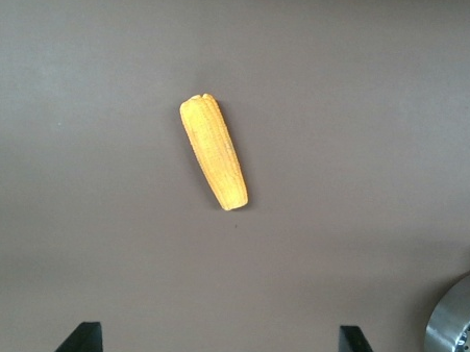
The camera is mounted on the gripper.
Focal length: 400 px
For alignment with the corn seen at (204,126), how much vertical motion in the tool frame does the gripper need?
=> Up: 9.7 centimeters.
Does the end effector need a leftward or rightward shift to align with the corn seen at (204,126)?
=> Left.
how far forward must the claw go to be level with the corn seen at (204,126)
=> Approximately 35.8 centimeters.
